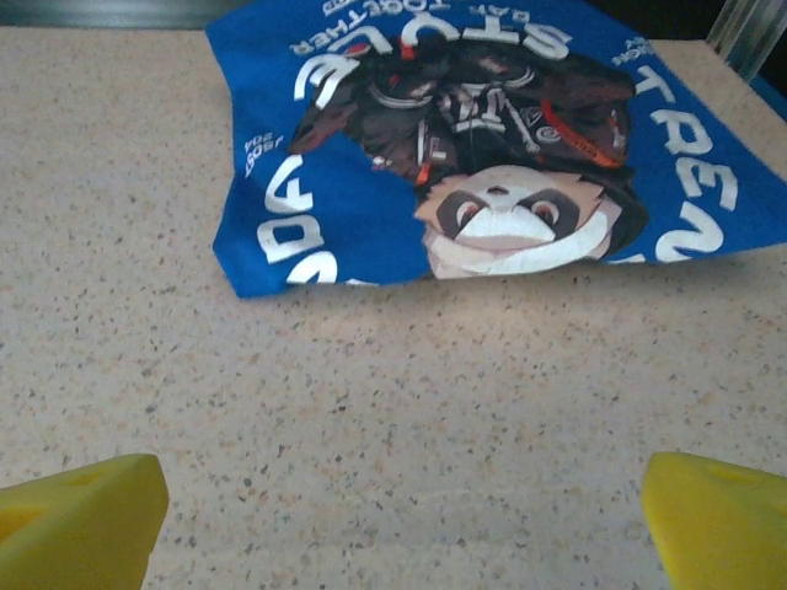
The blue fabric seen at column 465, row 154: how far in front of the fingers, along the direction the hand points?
14.9 cm
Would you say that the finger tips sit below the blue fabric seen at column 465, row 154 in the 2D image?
yes
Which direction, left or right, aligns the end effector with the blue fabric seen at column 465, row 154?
right
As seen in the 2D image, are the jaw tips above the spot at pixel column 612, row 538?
yes
